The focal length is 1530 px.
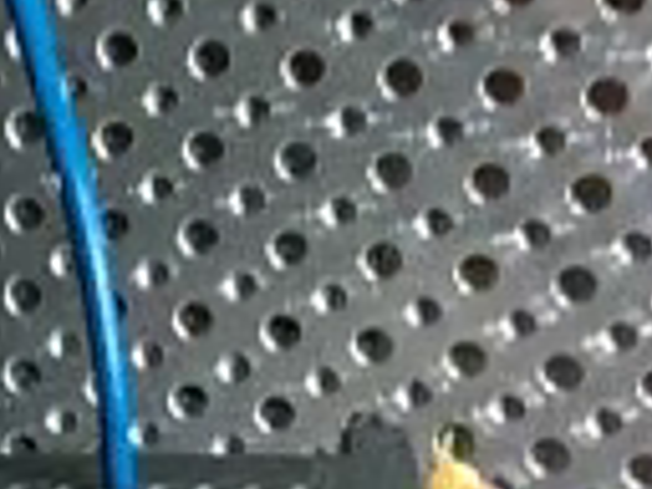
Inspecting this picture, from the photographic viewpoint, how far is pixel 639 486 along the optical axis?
1.109 feet

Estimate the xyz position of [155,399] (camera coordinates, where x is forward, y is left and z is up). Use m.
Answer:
(0.348, 0.039, -0.036)

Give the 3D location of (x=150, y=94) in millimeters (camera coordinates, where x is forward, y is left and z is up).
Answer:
(326, 37, 32)

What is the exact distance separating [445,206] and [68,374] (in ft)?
0.312

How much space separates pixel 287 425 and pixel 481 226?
2.52 inches

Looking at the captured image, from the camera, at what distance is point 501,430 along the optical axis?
338mm

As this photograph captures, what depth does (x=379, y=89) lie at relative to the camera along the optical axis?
1.043 ft

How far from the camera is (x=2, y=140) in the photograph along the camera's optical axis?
1.093ft

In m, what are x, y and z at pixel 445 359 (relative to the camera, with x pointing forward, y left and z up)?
(0.335, -0.026, -0.025)

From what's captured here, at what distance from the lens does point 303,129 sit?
32.3 cm

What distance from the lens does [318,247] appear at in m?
0.331

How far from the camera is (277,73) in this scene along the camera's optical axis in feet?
1.050

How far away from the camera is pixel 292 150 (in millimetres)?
329

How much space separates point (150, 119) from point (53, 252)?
0.128 feet

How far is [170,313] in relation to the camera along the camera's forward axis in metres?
0.341
